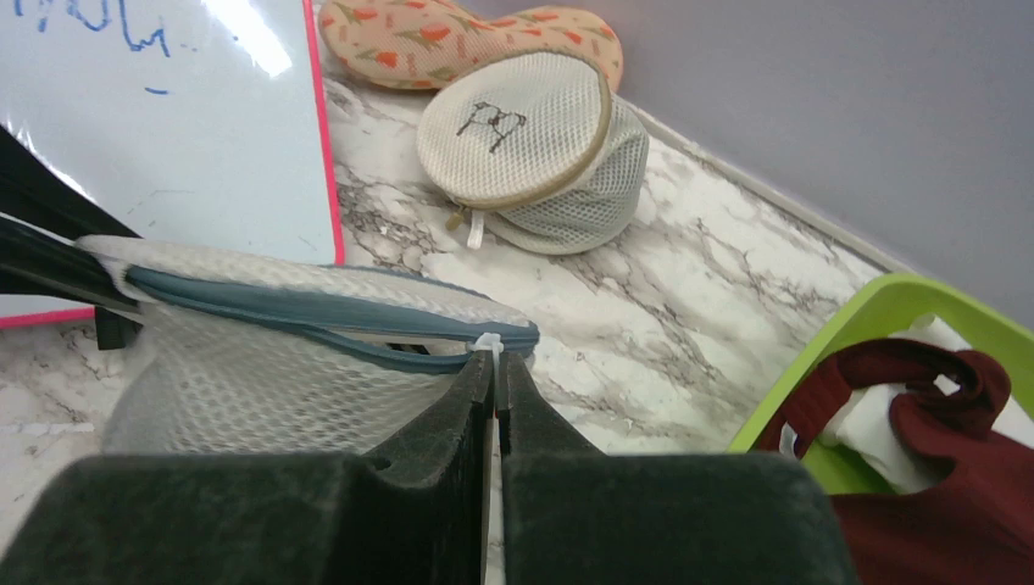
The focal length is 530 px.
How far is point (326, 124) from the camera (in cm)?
36.8
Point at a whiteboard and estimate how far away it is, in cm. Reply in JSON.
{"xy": [160, 90], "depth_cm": 33.6}
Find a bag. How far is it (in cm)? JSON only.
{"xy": [533, 143], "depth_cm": 38.4}
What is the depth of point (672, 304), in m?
0.427
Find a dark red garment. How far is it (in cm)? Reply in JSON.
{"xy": [941, 535], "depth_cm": 23.5}
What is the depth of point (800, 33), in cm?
46.5
